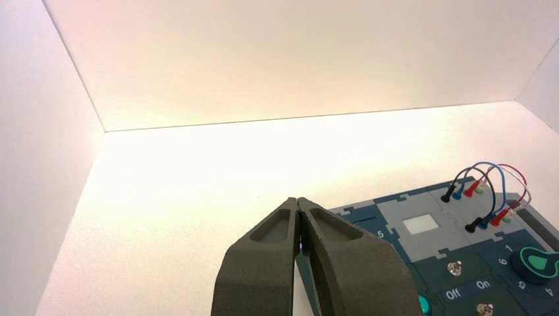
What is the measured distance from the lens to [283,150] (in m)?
0.643

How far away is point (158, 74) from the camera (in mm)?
599

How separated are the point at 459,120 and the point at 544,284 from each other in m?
0.475

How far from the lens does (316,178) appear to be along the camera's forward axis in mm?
587

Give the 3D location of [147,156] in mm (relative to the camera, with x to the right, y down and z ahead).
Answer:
(-287, -5, 621)

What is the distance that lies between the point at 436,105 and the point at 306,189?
0.493 meters

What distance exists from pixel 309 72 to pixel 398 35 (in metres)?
0.210

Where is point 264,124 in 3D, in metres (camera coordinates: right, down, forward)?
(-0.034, -0.086, 0.711)

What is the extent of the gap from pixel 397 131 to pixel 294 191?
32.7cm

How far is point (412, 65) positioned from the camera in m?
0.688

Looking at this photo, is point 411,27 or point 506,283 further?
point 411,27

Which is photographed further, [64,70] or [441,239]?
[64,70]

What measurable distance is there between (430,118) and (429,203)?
374 mm

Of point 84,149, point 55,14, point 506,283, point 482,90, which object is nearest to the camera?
point 506,283

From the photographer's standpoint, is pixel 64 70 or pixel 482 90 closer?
pixel 64 70

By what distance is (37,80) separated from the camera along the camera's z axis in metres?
0.451

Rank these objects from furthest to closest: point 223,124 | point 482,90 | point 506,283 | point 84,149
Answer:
point 482,90 → point 223,124 → point 84,149 → point 506,283

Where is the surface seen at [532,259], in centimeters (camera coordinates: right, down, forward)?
(33.6, 13.4, 37.4)

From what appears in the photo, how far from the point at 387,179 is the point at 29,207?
0.619 meters

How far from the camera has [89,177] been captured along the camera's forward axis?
0.575 metres

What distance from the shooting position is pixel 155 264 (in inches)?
17.87

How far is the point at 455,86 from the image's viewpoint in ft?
2.476

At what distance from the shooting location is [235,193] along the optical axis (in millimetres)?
555
